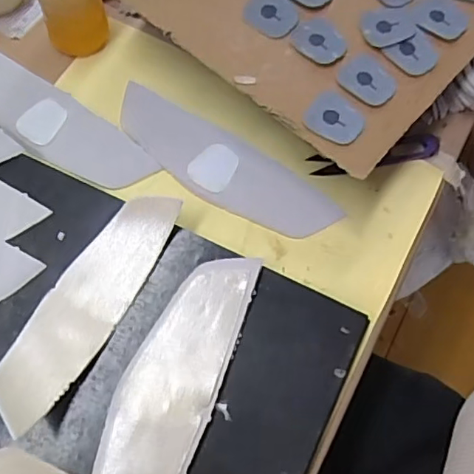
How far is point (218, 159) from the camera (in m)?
0.429
